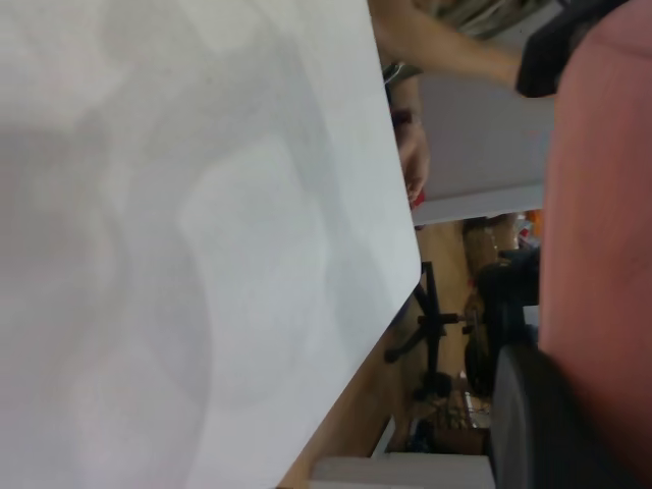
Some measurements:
(1) Identify the one closer to the camera: point <464, 143> or point <275, 323>.
Solution: Point <275, 323>
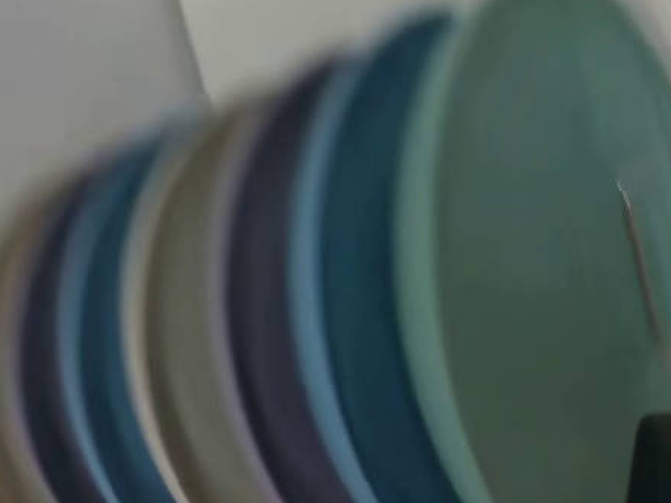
(2) Identify the one closer to the camera: point <347, 441> or point <138, 314>.
Solution: Point <347, 441>
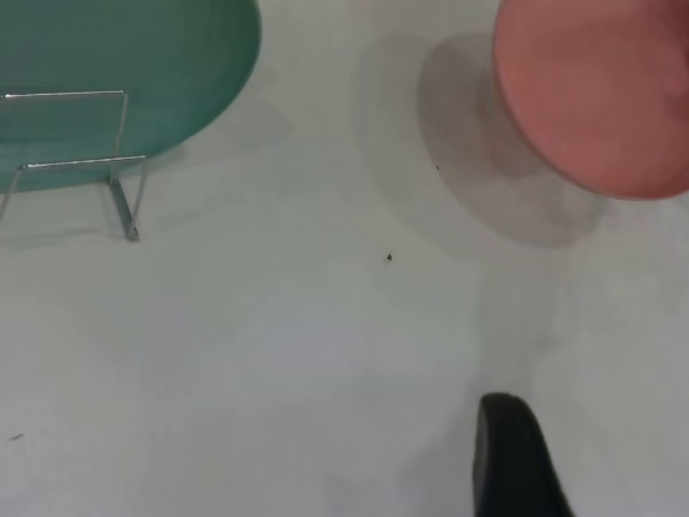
(3) Identify the one closer to the camera: point <289, 369> or point <511, 245>.
Solution: Point <289, 369>
